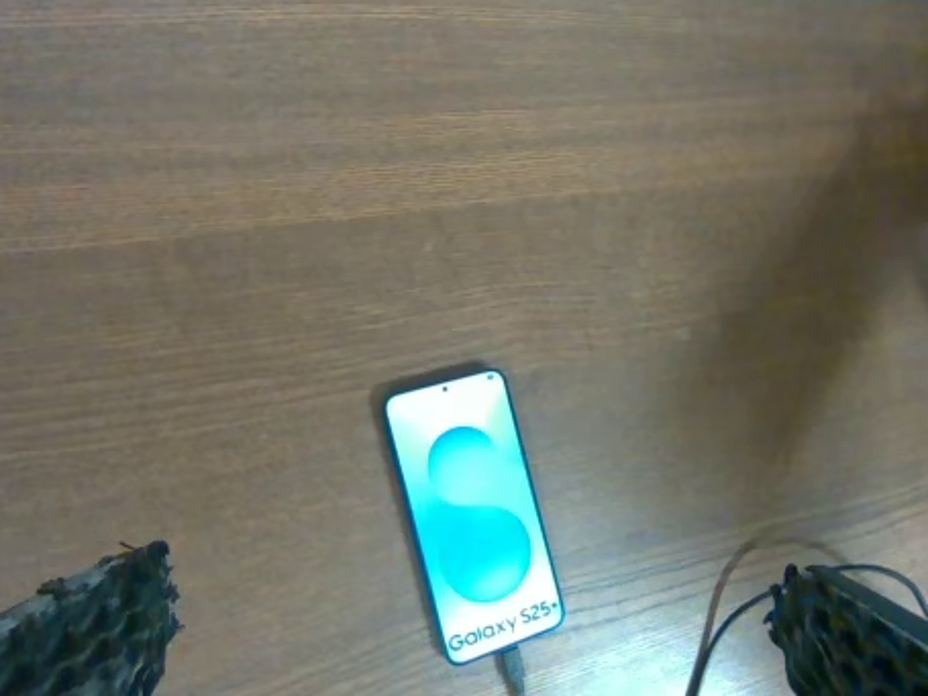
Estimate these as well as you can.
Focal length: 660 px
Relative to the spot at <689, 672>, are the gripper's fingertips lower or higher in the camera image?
higher
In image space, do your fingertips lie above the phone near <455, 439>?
no
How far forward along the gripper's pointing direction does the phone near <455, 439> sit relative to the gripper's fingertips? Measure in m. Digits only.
0.255
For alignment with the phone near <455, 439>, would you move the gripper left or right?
left
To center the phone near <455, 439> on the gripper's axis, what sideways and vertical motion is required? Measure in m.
left: 0.017 / down: 0.137
